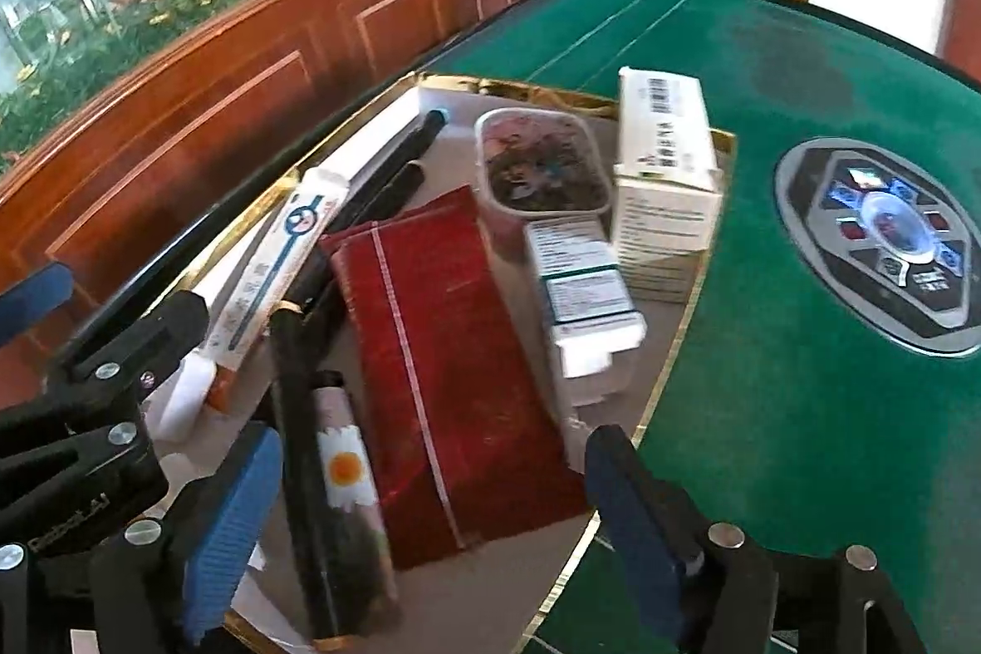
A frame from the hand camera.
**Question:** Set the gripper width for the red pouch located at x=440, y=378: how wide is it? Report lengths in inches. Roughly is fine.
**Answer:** Approximately 3 inches

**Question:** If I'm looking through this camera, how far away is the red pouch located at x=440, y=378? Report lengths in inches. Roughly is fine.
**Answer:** Approximately 8 inches

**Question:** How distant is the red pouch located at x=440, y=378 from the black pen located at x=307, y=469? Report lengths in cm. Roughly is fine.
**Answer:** Approximately 6 centimeters

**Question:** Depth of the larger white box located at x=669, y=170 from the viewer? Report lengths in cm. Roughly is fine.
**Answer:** Approximately 18 centimeters

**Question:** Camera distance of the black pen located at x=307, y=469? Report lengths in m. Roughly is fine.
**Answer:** Approximately 0.18 meters

